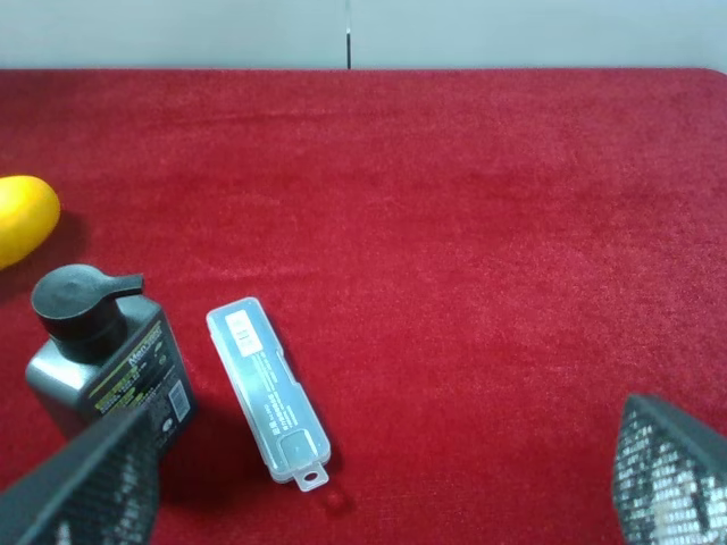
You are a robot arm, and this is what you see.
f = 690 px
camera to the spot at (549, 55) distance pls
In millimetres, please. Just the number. 670
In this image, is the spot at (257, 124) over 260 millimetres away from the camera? Yes.
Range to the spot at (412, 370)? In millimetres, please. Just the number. 440
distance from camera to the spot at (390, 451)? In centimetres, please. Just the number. 40.5
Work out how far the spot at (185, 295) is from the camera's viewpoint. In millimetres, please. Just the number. 478
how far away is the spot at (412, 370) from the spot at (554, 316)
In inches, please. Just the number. 4.2
